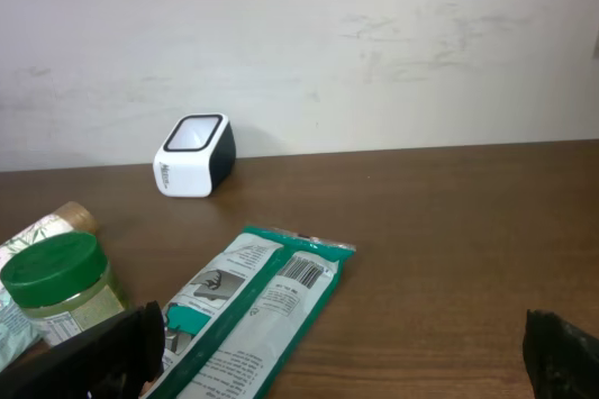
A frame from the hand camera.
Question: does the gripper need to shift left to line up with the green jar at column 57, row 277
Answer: yep

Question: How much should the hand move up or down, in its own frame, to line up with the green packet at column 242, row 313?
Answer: down: 15.0 cm

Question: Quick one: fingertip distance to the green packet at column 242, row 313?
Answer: 24.1 cm

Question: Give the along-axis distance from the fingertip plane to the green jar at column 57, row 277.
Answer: 14.4 cm

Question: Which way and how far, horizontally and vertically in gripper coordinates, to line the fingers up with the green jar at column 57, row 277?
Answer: left: 20.5 cm, down: 9.4 cm

